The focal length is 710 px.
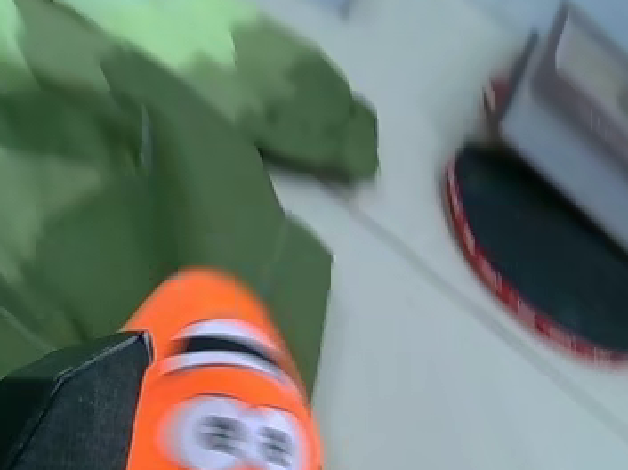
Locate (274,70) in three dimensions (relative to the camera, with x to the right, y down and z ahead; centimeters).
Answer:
(-2.0, -8.4, 36.9)

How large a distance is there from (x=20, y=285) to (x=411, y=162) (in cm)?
25.8

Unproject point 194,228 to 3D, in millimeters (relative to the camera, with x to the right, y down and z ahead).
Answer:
(-43, -2, 257)

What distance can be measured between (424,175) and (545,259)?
0.087m

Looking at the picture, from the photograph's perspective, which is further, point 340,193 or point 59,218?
point 340,193

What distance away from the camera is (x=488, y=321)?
355mm

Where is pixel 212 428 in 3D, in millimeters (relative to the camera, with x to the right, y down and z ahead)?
(-23, 44, 158)

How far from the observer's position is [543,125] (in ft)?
1.331

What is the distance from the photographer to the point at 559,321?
353 mm

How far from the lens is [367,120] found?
390 mm

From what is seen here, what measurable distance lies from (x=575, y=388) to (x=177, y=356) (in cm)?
24.8

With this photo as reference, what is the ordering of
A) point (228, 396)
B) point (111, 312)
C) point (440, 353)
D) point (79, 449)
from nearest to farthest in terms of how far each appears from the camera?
point (79, 449) < point (228, 396) < point (111, 312) < point (440, 353)

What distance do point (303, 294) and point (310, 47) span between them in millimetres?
172

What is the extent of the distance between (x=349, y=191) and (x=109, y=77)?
140 millimetres

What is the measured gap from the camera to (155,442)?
15.1 cm

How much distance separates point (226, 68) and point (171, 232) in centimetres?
12.5

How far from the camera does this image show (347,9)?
0.486 metres

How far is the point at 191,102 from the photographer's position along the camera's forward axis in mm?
297

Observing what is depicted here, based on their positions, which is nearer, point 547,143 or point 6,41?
point 6,41

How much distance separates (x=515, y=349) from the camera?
0.348 metres

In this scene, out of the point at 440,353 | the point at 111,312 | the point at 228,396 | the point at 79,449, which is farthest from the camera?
the point at 440,353

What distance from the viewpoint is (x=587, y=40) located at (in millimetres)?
540

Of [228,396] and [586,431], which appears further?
[586,431]
